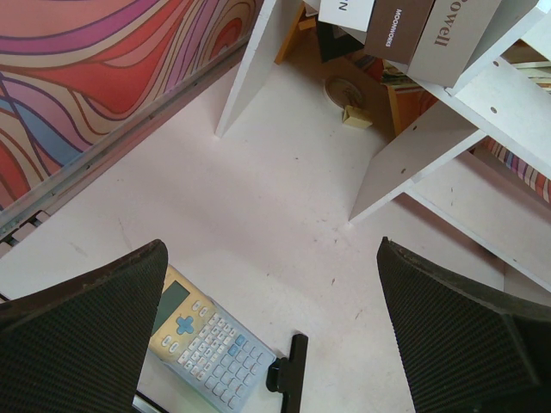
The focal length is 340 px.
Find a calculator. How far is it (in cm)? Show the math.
Position in the image: (203, 344)
Endpoints: (175, 372), (226, 312)
Apparent size = √((226 − 175)² + (372 − 312)²) = 79 px
Actual size ≈ 7.9 cm
Distance from the camera = focal length × actual size / apparent size = 340 × 7.9 / 79 = 34.0 cm
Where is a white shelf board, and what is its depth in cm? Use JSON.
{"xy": [467, 194], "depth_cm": 47.3}
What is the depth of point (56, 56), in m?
0.33
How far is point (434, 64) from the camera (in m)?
0.29
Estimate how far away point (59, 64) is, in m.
0.34
